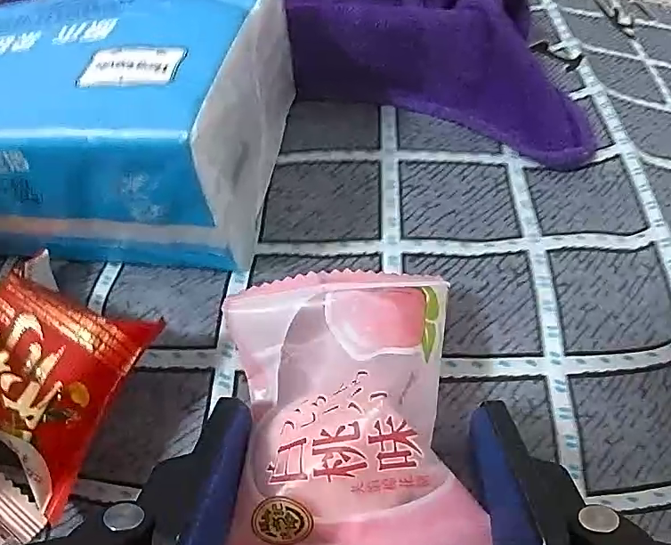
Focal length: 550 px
Would you say the pale pink peach-print sweet packet near (351,425) or the spot at pixel (417,127) is farther from the camera?
Answer:
The spot at pixel (417,127).
How far away does the spot at pixel (183,184) sit from the point where this was shot in centimeters?
Answer:
12.3 centimeters.
Camera distance of the spot at pixel (172,443) in centimeters?
Answer:
12.5 centimeters.
Which has the larger depth value, the spot at pixel (263,261) or the spot at pixel (426,367)?
Answer:
The spot at pixel (263,261).
How far is the spot at pixel (31,410) from where the picture was taken in centimeters?
Answer:
11.1 centimeters.
Say the depth of the spot at pixel (41,98). Use centimeters.
Answer:
12.2 centimeters.
